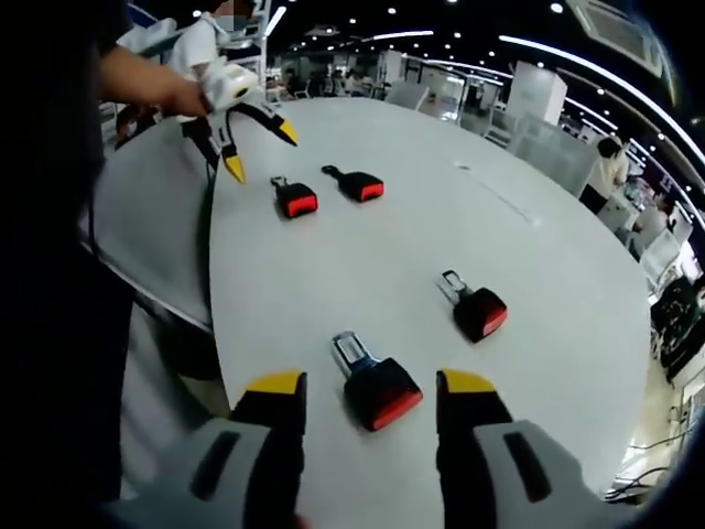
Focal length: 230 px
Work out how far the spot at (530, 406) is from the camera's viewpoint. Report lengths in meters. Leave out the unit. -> 0.162
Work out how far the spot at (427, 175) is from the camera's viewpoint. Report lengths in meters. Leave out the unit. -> 0.475
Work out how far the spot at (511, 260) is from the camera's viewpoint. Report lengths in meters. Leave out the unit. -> 0.308
